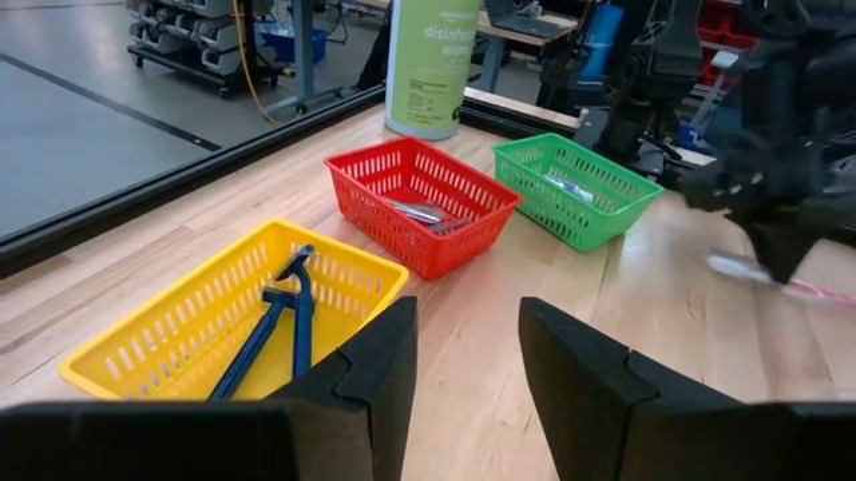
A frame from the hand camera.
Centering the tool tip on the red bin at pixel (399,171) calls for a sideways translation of 5 cm to the left.
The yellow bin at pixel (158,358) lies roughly 22 cm from the fingertips.
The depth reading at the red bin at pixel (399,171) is 46 cm.
